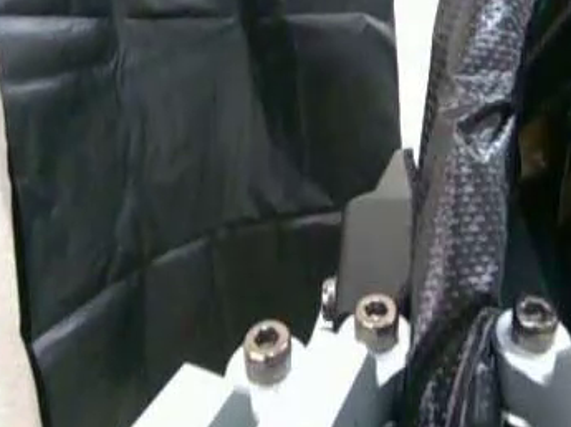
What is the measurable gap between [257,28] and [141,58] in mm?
89

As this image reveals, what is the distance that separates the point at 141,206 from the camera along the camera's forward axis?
37.5 centimetres

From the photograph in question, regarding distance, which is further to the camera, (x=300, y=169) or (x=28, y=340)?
(x=300, y=169)

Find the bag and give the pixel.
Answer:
(462, 283)

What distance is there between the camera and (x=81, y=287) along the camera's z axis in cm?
34.0

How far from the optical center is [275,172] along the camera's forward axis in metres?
0.435

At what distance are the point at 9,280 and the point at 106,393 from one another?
79 millimetres

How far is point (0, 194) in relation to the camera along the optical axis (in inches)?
13.94

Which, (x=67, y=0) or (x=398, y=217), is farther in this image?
(x=67, y=0)

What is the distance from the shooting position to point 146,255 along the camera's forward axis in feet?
1.250

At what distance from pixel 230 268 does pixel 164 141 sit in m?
0.093

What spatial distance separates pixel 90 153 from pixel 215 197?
0.102 meters

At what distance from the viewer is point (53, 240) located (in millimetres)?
320

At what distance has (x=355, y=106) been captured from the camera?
0.396 m

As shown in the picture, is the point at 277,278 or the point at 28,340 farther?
the point at 277,278

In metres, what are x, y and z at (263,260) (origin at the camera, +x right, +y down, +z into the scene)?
(-0.015, 0.028, 0.439)

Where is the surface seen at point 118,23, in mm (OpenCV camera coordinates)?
(-102, -89, 352)

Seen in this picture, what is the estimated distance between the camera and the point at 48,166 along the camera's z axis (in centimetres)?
31.4
